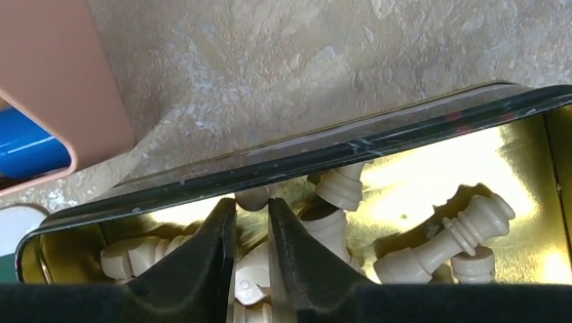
Relative to the camera, pixel x=273, y=231 sits at a depth of 12 cm.
The camera is separated from pixel x=291, y=103 by 16 cm.
Depth comparison of pixel x=8, y=85 and pixel x=487, y=52: the farther is pixel x=487, y=52.
